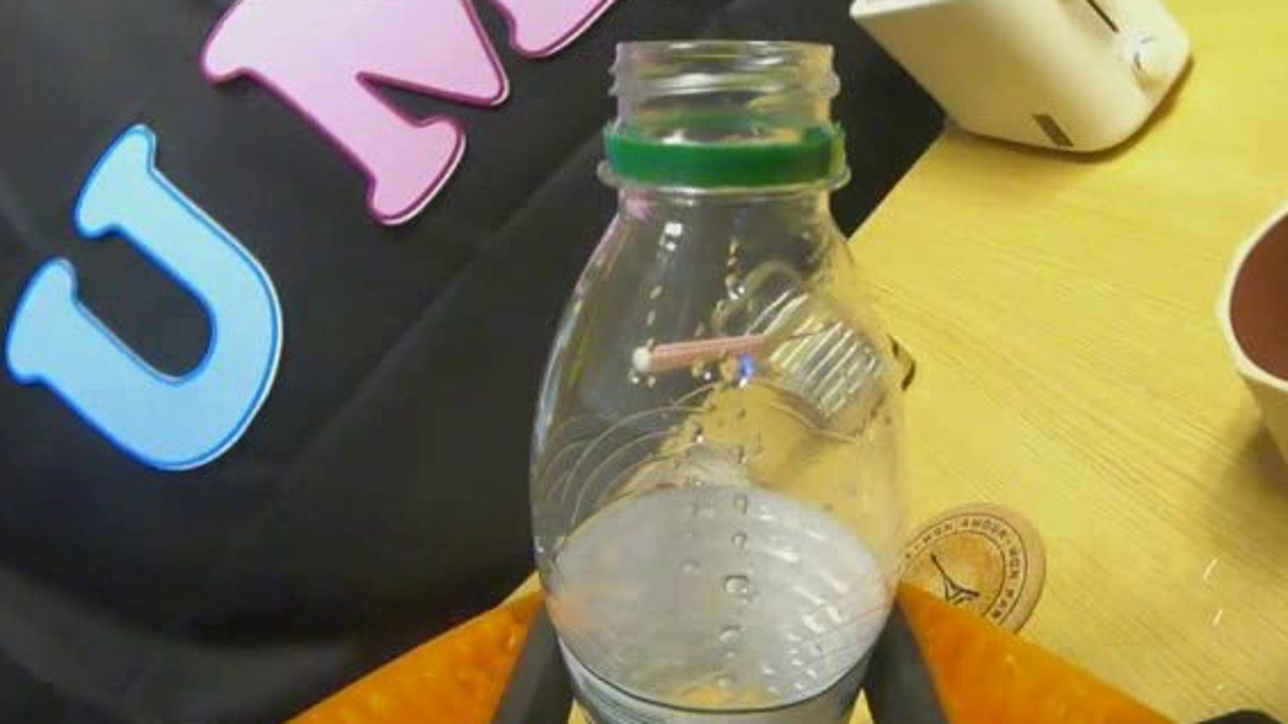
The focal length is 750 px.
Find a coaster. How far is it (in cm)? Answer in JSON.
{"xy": [978, 551], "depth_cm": 30.9}
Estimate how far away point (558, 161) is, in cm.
65.1
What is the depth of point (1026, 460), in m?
0.34
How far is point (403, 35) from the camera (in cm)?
60.0
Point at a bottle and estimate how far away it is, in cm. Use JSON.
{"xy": [715, 453], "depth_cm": 9.2}
